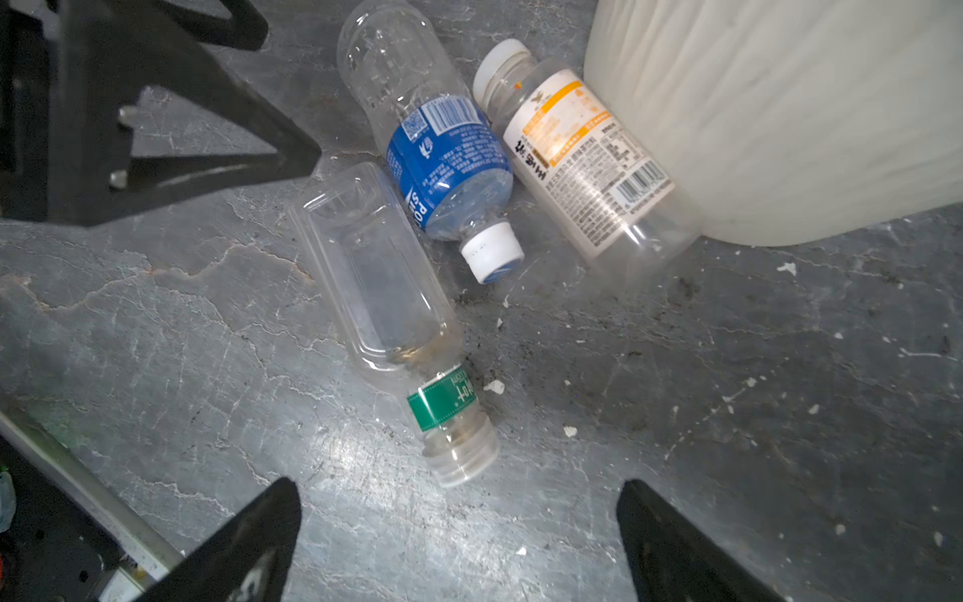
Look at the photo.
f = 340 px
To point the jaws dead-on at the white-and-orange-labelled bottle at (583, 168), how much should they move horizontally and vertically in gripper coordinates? Right: 6.6 centimeters; up: 6.7 centimeters.
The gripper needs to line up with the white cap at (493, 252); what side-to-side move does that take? Right: 1.9 centimeters.
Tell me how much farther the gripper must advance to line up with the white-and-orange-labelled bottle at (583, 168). ~12.1 centimeters.
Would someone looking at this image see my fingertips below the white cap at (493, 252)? Yes.
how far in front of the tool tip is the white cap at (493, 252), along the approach ~10.9 centimeters.
